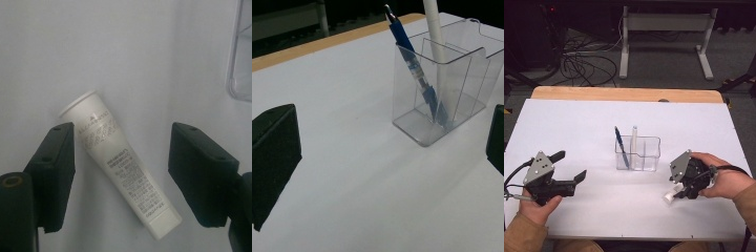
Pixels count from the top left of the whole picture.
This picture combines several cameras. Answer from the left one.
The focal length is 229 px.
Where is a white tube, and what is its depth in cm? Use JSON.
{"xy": [119, 170], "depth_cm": 12.2}
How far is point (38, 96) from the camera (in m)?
0.142
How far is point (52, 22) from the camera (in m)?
0.145
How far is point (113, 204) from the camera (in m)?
0.143
